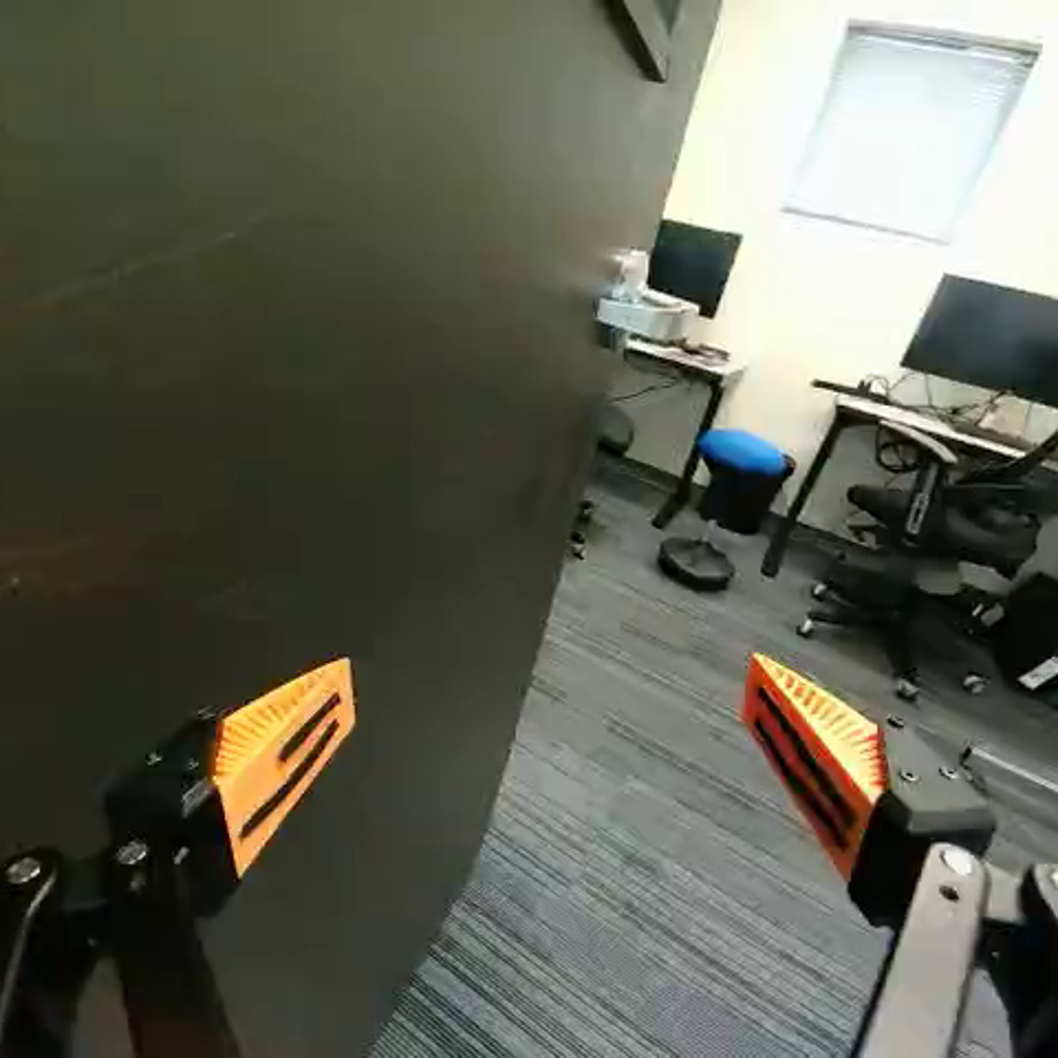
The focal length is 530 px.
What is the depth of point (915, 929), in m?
0.09
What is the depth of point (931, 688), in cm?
186.5
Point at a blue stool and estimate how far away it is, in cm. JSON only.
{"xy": [748, 468], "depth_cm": 183.4}
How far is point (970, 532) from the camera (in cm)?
162.5
